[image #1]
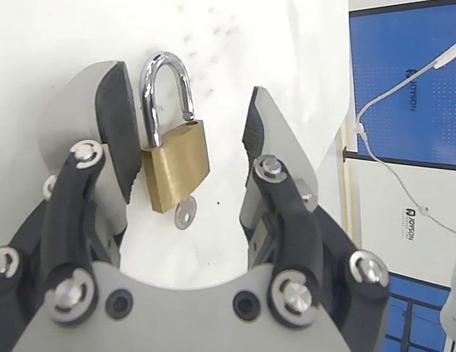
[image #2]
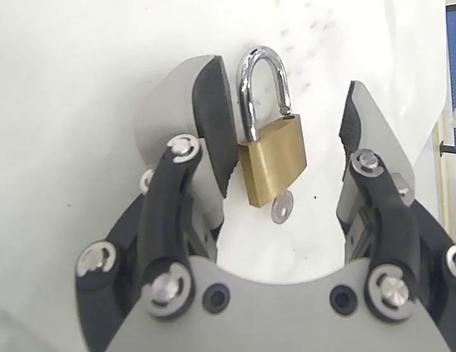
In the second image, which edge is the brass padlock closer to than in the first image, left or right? right
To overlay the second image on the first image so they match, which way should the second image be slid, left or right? left
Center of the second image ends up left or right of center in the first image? left
